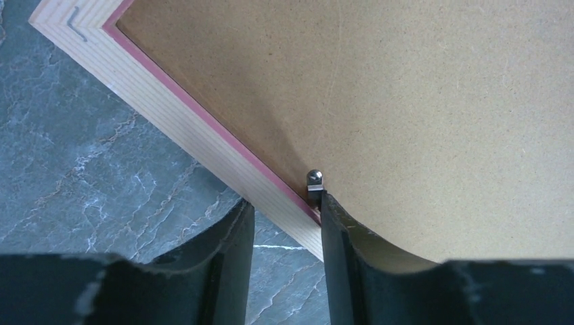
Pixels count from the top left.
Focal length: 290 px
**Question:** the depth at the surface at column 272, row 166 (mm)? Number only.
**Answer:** 141

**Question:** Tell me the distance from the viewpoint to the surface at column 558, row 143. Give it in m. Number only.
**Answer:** 0.148

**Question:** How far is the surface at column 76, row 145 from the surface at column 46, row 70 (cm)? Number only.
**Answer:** 3.4

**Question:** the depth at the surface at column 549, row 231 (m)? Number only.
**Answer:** 0.183

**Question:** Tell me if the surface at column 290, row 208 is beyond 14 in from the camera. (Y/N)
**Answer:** N

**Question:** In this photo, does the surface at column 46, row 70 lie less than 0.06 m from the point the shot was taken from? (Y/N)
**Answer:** N

